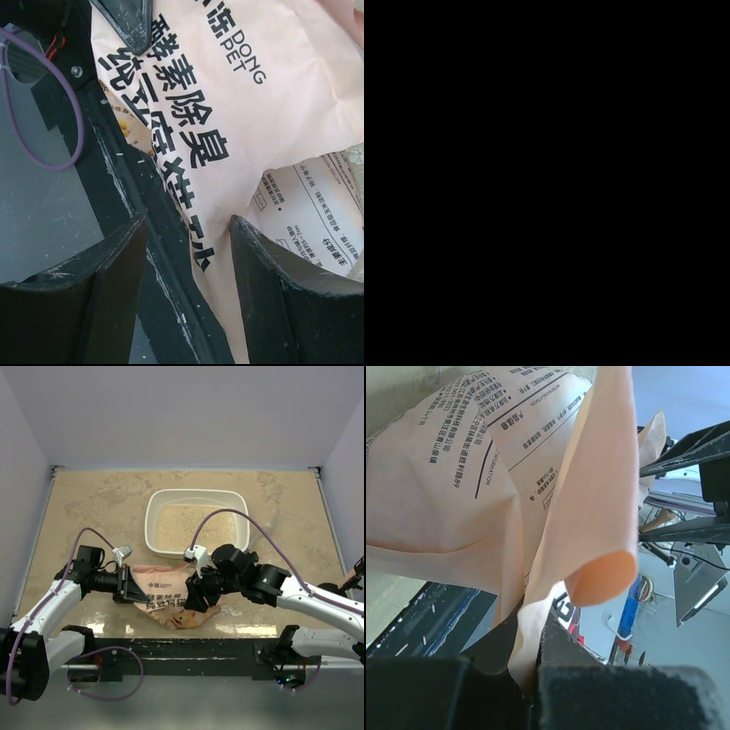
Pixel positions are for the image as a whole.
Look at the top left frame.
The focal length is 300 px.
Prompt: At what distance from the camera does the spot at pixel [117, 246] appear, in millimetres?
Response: 102 mm

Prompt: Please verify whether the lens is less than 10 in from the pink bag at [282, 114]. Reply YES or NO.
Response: YES

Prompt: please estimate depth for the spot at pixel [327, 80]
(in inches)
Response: 5.5 in

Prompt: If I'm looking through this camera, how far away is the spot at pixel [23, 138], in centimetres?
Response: 40.7 cm

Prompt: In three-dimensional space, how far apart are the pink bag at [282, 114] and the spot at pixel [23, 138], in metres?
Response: 0.371 m

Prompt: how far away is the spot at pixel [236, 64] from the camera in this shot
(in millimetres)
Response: 156 mm

